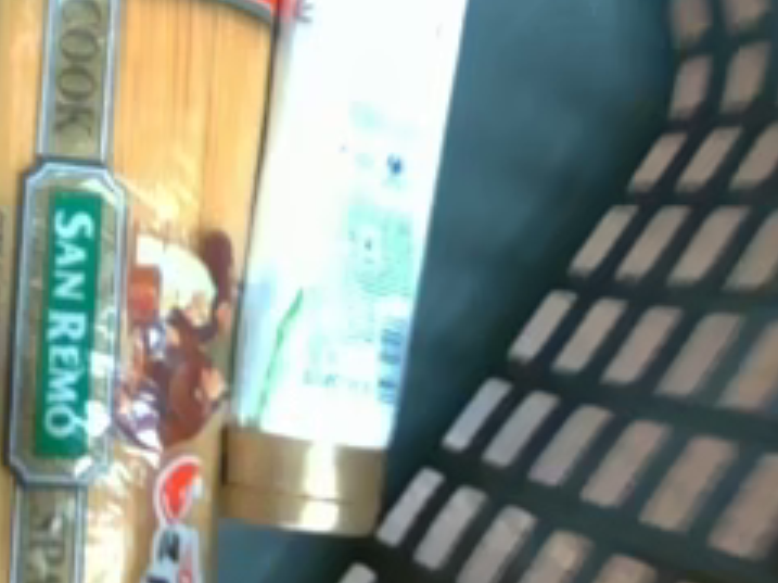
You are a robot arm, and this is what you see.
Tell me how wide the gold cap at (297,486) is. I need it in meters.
Around 0.024 meters across.
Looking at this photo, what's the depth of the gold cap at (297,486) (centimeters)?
Its depth is about 29.3 centimeters.
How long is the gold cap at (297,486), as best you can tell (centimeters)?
About 4.5 centimeters, I think.
